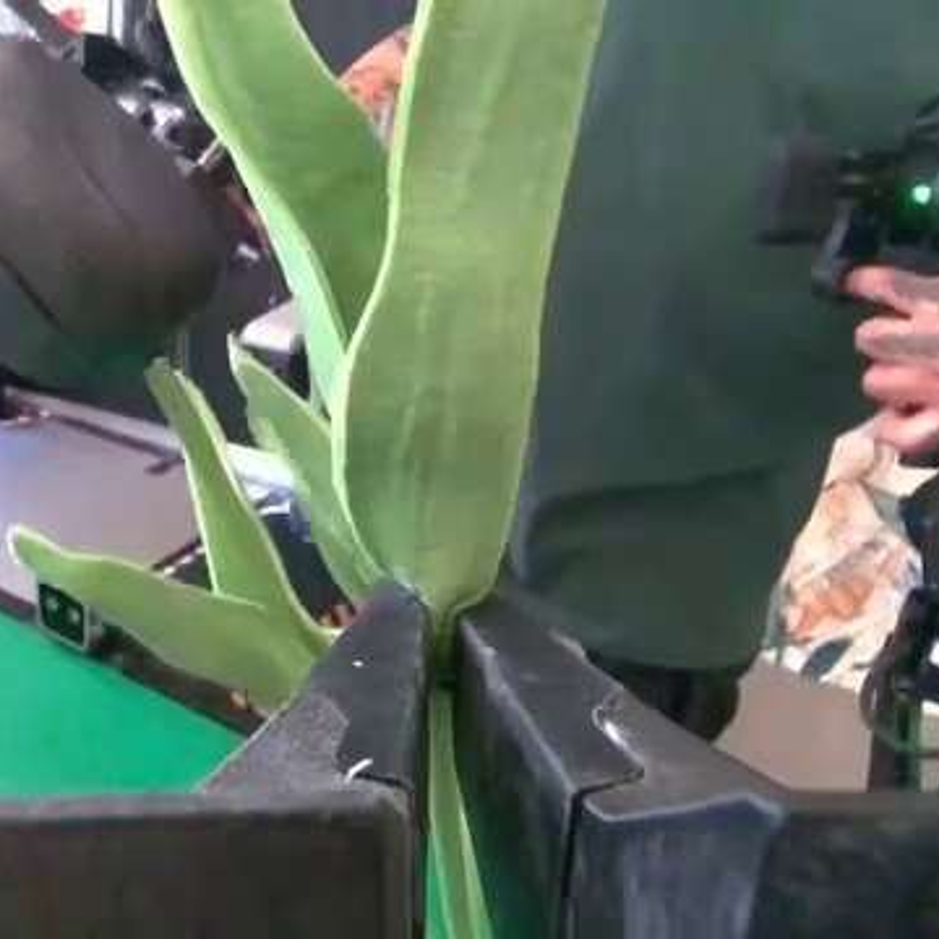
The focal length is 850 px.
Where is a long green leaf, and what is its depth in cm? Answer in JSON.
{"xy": [431, 402], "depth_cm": 10.0}
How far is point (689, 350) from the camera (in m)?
0.57
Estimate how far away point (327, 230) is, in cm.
10.3
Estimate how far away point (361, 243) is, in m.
0.10
